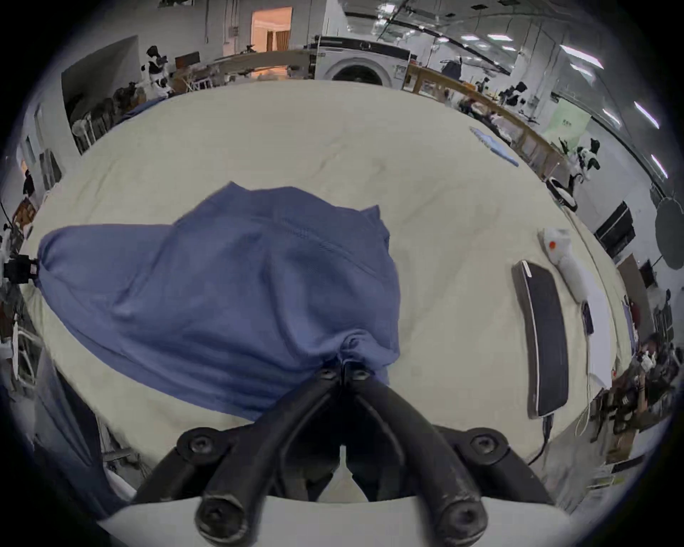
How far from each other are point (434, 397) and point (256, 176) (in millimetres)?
257

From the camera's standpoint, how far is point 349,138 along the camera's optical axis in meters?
0.258

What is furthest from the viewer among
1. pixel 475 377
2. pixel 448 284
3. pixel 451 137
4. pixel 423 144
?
pixel 451 137

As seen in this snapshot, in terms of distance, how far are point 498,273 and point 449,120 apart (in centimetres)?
60.4

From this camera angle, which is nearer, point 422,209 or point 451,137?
point 422,209

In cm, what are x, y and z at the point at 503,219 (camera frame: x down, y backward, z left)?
(-7.4, -21.5, -22.4)

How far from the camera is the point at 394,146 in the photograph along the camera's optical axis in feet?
0.865

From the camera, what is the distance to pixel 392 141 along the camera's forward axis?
0.272 meters

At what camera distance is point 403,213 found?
0.612ft

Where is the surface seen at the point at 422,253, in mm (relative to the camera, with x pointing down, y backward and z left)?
(-18, -165, -69)

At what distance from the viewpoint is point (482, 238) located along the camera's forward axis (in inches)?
7.37

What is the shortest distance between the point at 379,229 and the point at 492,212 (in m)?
0.186

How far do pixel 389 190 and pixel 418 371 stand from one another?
0.176 m

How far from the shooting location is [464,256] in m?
0.169

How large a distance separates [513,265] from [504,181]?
0.252 metres

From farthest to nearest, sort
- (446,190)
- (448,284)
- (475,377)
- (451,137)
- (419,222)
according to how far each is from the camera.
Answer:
(451,137) > (446,190) > (419,222) > (448,284) > (475,377)

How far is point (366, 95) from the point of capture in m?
0.466

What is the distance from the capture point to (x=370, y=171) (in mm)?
216

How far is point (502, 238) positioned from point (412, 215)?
12.6cm

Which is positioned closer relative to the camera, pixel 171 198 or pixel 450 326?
pixel 450 326

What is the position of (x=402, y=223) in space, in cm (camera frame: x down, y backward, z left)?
(-4.7, -18.0, -5.7)

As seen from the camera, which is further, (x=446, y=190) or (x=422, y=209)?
(x=446, y=190)

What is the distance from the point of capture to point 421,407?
104 mm
